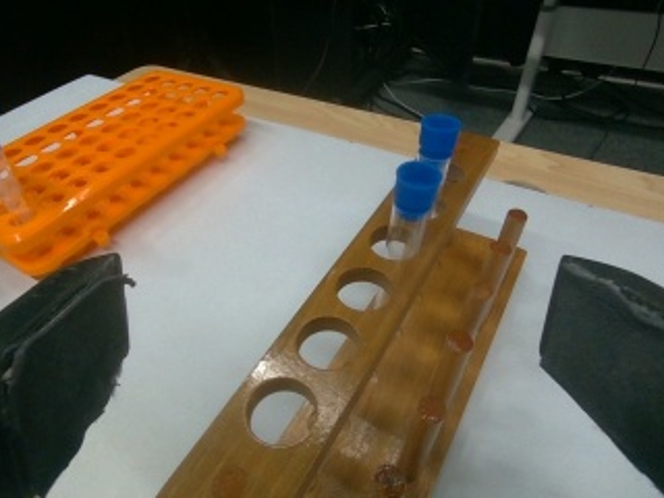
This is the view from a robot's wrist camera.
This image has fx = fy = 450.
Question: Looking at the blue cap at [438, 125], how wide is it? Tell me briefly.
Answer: Around 15 mm, I'd say.

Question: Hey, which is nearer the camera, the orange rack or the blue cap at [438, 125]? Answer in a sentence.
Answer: The blue cap is in front.

